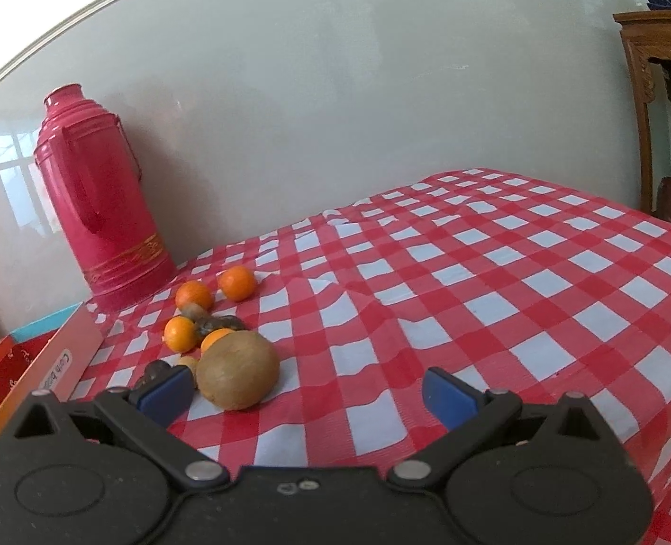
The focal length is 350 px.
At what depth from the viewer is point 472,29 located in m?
0.54

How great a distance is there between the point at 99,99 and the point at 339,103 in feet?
1.42

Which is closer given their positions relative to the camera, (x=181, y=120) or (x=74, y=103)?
(x=74, y=103)

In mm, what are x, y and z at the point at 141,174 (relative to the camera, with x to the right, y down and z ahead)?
(-334, -175, 531)

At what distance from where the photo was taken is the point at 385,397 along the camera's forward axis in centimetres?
19.2

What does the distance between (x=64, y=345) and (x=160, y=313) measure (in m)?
0.14

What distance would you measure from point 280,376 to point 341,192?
43.6 centimetres

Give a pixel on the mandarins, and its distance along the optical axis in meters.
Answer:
[194,295], 0.353 meters

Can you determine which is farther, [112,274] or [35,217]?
[35,217]

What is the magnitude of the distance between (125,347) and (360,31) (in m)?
0.61

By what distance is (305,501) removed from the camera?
0.05 meters

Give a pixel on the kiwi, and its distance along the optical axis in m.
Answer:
[239,371], 0.201 m

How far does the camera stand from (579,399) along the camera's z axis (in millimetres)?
76

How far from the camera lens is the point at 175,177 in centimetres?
54.9

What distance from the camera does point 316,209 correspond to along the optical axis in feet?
2.02

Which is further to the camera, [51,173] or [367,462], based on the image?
[51,173]

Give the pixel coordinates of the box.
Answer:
(10, 382)

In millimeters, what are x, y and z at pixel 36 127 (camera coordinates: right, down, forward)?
(-564, -290, 449)

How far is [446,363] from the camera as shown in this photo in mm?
203

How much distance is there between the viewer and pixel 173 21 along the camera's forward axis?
0.45 m
